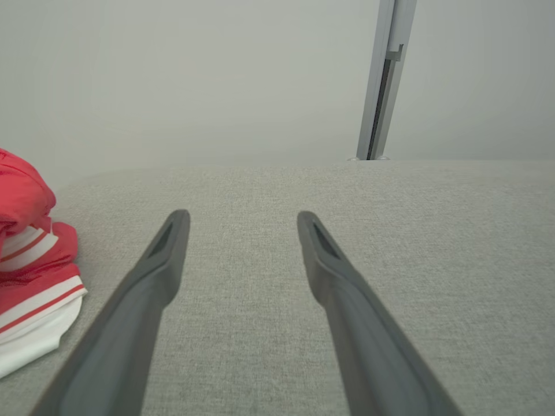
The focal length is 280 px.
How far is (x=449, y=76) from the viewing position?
66.0 centimetres

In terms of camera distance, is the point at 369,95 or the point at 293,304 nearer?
the point at 293,304

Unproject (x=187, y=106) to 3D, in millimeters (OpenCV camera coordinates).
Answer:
(-216, -246, 656)

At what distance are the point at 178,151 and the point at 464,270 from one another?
2.163ft

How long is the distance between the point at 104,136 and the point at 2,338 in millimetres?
634

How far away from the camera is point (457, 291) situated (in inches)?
8.82

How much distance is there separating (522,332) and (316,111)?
22.97 inches

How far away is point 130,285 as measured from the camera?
0.231ft

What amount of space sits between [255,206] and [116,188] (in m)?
0.213

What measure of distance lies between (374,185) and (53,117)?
0.767 m

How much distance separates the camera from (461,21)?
1.961 ft

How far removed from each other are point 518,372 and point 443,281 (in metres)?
0.071

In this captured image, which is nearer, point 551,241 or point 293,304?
point 293,304

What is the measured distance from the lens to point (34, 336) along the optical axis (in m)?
0.181

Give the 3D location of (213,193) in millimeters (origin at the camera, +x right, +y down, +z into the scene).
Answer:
(-82, -19, 356)

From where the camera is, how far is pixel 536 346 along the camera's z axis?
19.0cm

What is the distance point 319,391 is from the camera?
16.9cm

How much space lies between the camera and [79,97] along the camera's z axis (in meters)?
0.626

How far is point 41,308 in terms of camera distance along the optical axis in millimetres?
194

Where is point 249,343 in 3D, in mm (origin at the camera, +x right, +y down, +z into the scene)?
(-19, 90, 190)

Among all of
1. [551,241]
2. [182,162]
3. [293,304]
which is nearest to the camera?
[293,304]

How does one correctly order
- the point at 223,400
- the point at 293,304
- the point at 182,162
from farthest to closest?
the point at 182,162 > the point at 293,304 > the point at 223,400

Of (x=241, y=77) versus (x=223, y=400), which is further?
(x=241, y=77)
